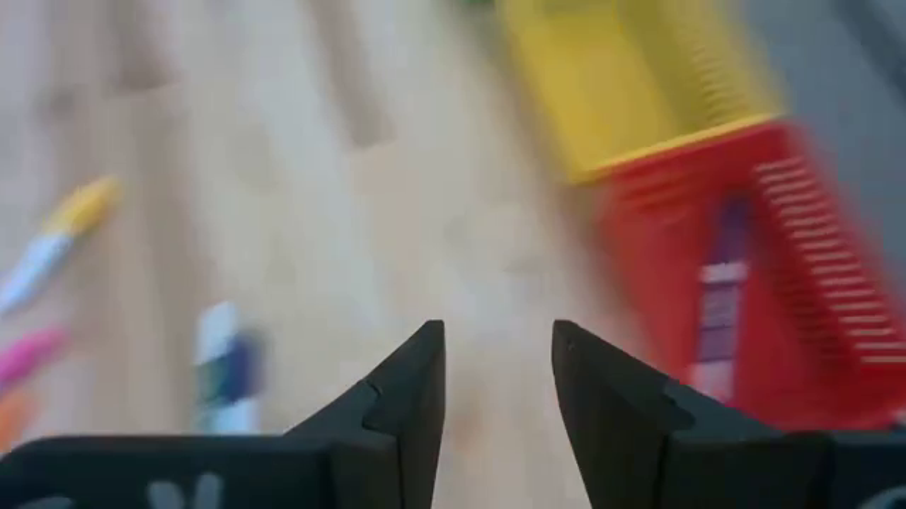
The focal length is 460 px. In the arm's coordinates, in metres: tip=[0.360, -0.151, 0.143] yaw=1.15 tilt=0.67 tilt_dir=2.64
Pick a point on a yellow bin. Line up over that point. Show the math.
Yellow bin: pixel (643, 71)
Where the gripper would land: (455, 373)
Error right in the image: about 0.129 m
Error up in the image: about 0.202 m
Image right, in the arm's axes = (cos(yaw), sin(yaw)) = (cos(1.15), sin(1.15)) = (0.408, 0.913)
Image up, in the arm's axes = (-sin(yaw), cos(yaw)) = (-0.913, 0.408)
Move = error right * image right + error up * image up = 0.129 * (0.408, 0.913) + 0.202 * (-0.913, 0.408) = (-0.132, 0.200) m
Target = tip + move = (0.360, -0.151) + (-0.132, 0.200) = (0.228, 0.049) m
Length of the move = sqrt((-0.132)^2 + 0.200^2) = 0.240 m
Already lined up (within 0.02 m)? 0.240 >= 0.02, so no
